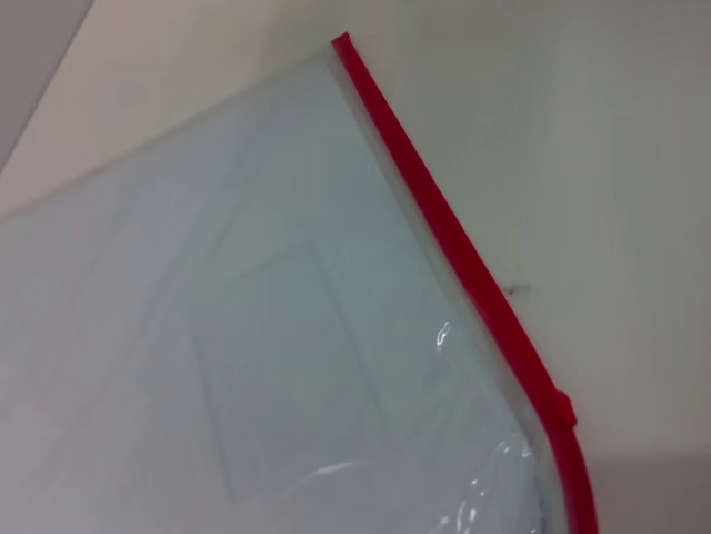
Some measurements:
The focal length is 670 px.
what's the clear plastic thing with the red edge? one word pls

Bag

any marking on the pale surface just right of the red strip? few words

a small dark smudge

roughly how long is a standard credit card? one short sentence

A standard credit card is about 8.6 cm long.

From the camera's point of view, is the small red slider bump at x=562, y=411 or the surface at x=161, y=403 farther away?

the surface at x=161, y=403

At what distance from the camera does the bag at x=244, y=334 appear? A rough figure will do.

282 mm

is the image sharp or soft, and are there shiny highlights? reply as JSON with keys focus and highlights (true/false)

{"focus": "soft", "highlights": true}

